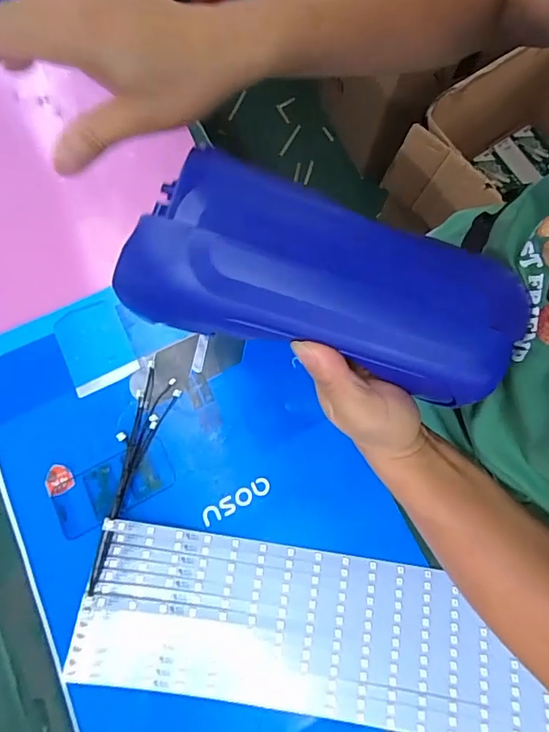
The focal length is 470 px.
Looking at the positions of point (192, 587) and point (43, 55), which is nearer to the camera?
point (43, 55)

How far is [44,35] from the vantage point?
203mm

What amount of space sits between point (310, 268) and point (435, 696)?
0.449m

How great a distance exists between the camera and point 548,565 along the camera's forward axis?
292mm

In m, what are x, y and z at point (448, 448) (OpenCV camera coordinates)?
(0.115, 0.048, 0.310)

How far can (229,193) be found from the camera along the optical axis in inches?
8.83

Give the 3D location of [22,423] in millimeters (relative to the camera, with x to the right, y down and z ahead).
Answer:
(-255, 46, 535)

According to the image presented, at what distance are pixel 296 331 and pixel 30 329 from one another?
0.413 m

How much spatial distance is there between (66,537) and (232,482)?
0.163m

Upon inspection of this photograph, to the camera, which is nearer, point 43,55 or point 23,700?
point 43,55

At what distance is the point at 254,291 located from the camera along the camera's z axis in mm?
232

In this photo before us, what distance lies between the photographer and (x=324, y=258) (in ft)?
0.781

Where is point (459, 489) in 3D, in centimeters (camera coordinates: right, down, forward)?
(11.5, 6.9, 29.5)

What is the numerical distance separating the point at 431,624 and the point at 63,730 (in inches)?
13.36

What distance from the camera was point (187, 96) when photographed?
233 millimetres

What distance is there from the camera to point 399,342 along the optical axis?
25.1 centimetres

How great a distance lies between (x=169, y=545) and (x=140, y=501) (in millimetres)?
51

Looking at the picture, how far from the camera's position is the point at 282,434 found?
0.537 meters

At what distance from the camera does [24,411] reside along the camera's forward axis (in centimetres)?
53.6

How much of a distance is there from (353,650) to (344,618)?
0.088 ft
